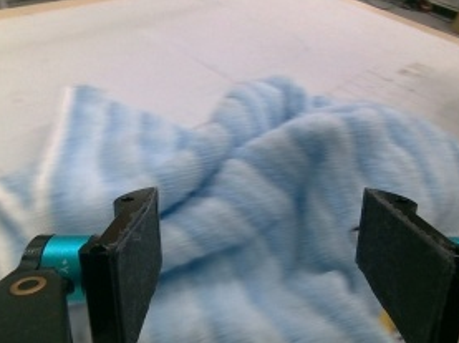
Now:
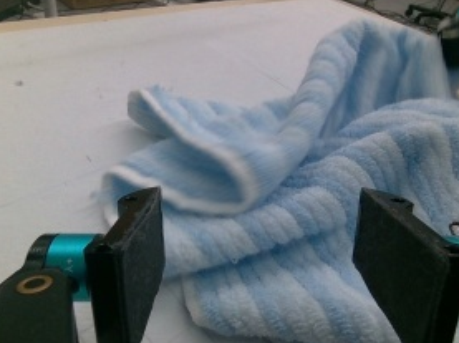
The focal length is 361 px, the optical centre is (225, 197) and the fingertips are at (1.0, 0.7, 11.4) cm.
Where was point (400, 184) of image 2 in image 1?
[305, 185]
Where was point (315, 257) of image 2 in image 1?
[230, 273]
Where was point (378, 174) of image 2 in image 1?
[279, 176]
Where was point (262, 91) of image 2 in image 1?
[197, 81]
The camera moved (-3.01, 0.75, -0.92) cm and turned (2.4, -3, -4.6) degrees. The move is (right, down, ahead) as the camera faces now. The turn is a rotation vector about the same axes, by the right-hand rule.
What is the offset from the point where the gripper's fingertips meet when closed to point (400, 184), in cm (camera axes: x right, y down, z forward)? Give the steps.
In image 1: (305, 185)
Lens distortion: small
Corrected for the turn = (305, 185) rotated by (-2.4, 3, 4.6) degrees = (325, 207)
Disparity in x = 325 - 400 = -75 px
Pixels from centre = 325 - 225 = 100 px
Depth = (focal length · move right - pixels from centre · move ahead) / disparity = (361 · (-3.01) - 100 · (-0.92)) / (-75) = (-1086.61 - (-92)) / (-75) = -994.61 / (-75) = 13.3 cm
Right of the camera = (x - centre x) · depth / focal length = (400 - 225) · 13.3 / 361 = 6.4 cm
Down from the camera = (y - centre y) · depth / focal length = (184 - 197) · 13.3 / 361 = -0.5 cm
Offset = (right, down, depth) - fingertips = (6.4, -0.5, 13.3) - (1.0, 0.7, 11.4) = (5.4, -1.2, 1.9) cm
Is that point where the fingertips would close? no
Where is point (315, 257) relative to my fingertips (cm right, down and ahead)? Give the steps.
In image 1: (230, 273)
Lens distortion: small
Corrected for the turn = (230, 273) rotated by (-2.4, 3, 4.6) degrees = (242, 290)
Disparity in x = 242 - 315 = -73 px
Pixels from centre = 242 - 225 = 17 px
Depth = (focal length · move right - pixels from centre · move ahead) / disparity = (361 · (-3.01) - 17 · (-0.92)) / (-73) = (-1086.61 - (-15.64)) / (-73) = -1070.97 / (-73) = 14.7 cm
Right of the camera = (x - centre x) · depth / focal length = (315 - 225) · 14.7 / 361 = 3.7 cm
Down from the camera = (y - centre y) · depth / focal length = (257 - 197) · 14.7 / 361 = 2.4 cm
Offset = (right, down, depth) - fingertips = (3.7, 2.4, 14.7) - (1.0, 0.7, 11.4) = (2.7, 1.7, 3.3) cm
Is that point where the fingertips would close? no
